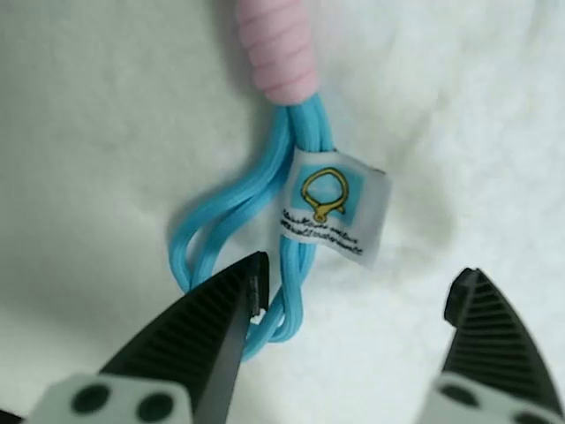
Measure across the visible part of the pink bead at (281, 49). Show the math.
Physical size ≈ 1.9 cm
Endpoints: (249, 55), (311, 44)
Size in the image = √((311 - 249)² + (55 - 44)²) = 63 px
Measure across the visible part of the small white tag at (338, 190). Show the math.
Physical size ≈ 3.2 cm
Endpoints: (324, 244), (348, 157)
Size in the image = √((348 - 324)² + (244 - 157)²) = 90 px
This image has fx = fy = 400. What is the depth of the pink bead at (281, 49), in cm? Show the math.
Distance from the camera = focal length × physical size / size in the image = 400 × 1.9 / 63 = 12.1 cm
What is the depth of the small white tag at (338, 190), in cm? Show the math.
Distance from the camera = focal length × physical size / size in the image = 400 × 3.2 / 90 = 14.2 cm
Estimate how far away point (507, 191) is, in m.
0.144
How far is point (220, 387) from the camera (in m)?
0.094
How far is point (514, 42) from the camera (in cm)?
12.1
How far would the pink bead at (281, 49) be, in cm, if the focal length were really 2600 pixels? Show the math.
Distance from the camera = focal length × physical size / size in the image = 2600 × 1.9 / 63 = 78.4 cm
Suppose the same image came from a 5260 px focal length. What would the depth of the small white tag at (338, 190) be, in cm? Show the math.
Distance from the camera = focal length × physical size / size in the image = 5260 × 3.2 / 90 = 187.0 cm
